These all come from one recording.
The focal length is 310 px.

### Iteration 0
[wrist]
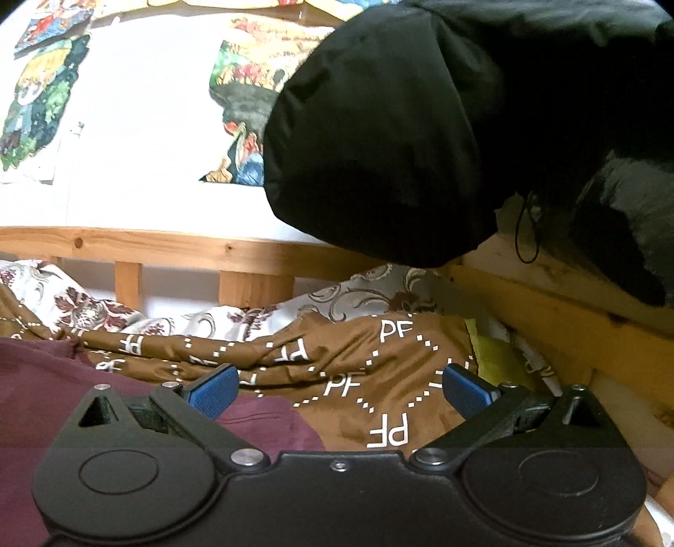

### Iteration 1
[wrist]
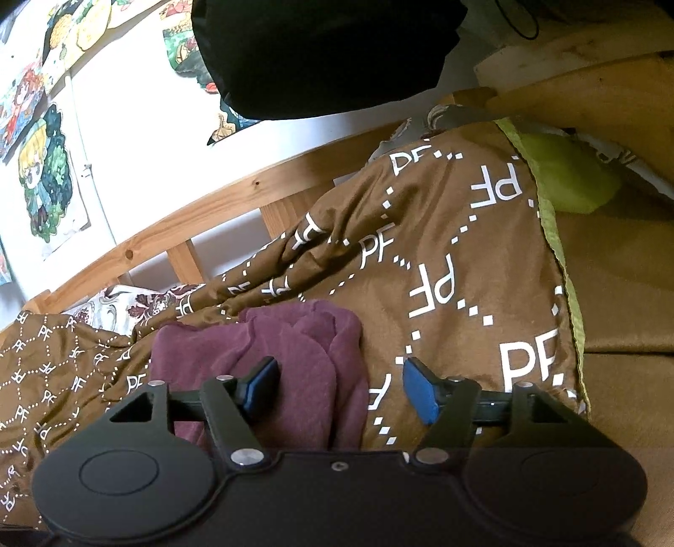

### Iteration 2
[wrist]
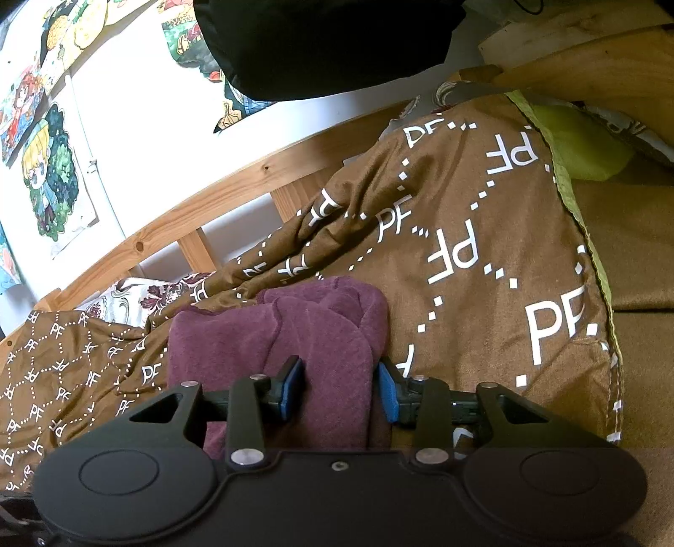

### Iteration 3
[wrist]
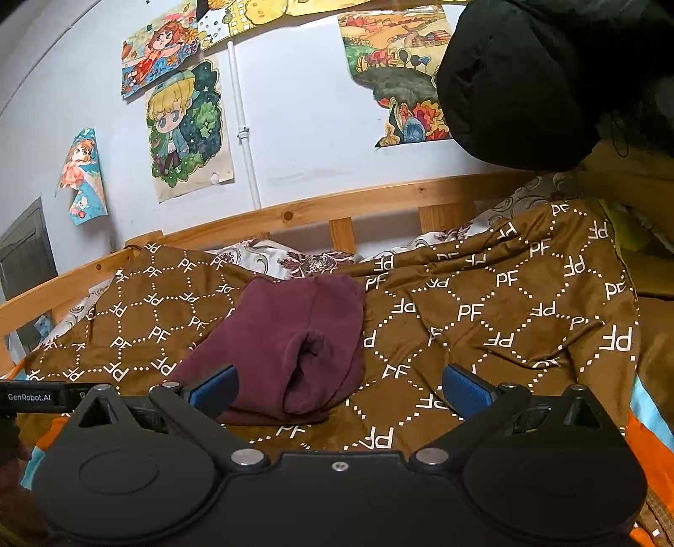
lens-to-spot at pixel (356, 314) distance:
39.8 cm
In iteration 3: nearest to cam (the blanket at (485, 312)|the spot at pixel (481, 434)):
The spot at pixel (481, 434)
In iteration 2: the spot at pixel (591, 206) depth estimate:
12.2 cm
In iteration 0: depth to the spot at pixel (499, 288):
39.2 cm
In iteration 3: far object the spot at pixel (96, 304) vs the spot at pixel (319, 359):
The spot at pixel (96, 304)
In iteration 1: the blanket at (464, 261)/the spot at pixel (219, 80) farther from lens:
The spot at pixel (219, 80)
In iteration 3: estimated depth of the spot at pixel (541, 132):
31.1 cm
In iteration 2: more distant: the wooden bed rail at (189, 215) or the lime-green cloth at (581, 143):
The wooden bed rail
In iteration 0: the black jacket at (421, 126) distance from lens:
20.0 cm
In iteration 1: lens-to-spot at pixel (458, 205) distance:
17.3 cm
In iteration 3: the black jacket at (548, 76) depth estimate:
25.4 cm
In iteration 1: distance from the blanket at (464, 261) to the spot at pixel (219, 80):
25.5 cm
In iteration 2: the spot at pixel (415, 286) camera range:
17.4 cm
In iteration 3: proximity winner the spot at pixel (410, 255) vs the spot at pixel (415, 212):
The spot at pixel (410, 255)
